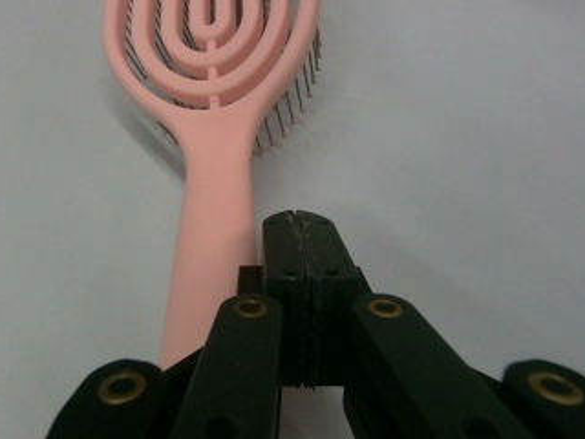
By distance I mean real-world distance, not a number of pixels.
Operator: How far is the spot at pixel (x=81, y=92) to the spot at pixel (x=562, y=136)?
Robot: Measured point to point, the spot at pixel (x=81, y=92) and the spot at pixel (x=562, y=136) are 7.1 in apart.
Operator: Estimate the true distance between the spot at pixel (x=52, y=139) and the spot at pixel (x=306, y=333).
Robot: As the crow flies, the spot at pixel (x=52, y=139) to the spot at pixel (x=306, y=333) is 5.0 in.
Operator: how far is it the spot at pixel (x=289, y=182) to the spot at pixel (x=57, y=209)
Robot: The Euclidean distance from the spot at pixel (x=289, y=182) to the spot at pixel (x=57, y=209) measures 3.2 in.
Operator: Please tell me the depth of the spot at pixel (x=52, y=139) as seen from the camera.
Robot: The z-distance from the camera to the spot at pixel (x=52, y=139) is 5.7 in.
